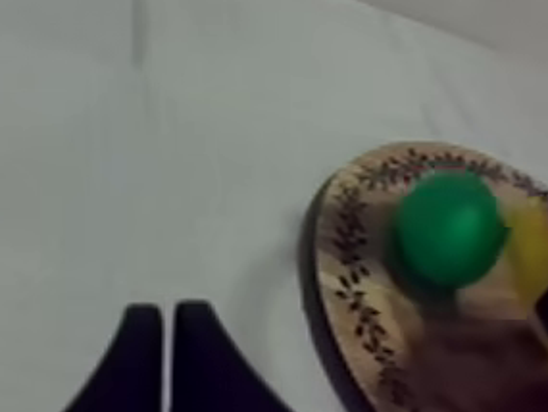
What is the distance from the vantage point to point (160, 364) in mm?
108

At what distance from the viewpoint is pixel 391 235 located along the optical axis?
0.430 m

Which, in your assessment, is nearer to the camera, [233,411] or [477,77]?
[233,411]

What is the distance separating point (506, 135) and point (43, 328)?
44.7cm

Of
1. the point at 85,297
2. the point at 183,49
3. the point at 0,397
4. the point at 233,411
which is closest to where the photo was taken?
the point at 233,411

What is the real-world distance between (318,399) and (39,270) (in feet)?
0.485

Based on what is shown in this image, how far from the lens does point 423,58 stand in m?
0.663

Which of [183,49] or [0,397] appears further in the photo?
[183,49]

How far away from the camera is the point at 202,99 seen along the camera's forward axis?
0.488 meters

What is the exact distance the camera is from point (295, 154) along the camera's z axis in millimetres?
480

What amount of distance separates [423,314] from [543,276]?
7.7cm

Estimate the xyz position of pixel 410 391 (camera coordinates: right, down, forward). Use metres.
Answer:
(0.069, 0.091, 0.358)

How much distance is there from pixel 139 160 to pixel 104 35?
4.92 inches

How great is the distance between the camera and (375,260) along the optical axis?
417 millimetres

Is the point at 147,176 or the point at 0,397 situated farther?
the point at 147,176

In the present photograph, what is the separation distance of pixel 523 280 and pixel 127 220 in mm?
210

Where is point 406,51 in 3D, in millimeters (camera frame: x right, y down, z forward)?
(122, -138, 658)

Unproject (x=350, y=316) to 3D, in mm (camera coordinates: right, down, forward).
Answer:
(40, 56, 378)

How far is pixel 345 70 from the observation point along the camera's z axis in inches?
23.29

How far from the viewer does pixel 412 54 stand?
658 millimetres

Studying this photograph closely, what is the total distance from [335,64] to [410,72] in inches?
3.15

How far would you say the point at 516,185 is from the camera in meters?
0.553

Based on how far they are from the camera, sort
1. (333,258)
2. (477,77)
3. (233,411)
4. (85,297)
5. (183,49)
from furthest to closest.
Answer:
1. (477,77)
2. (183,49)
3. (333,258)
4. (85,297)
5. (233,411)
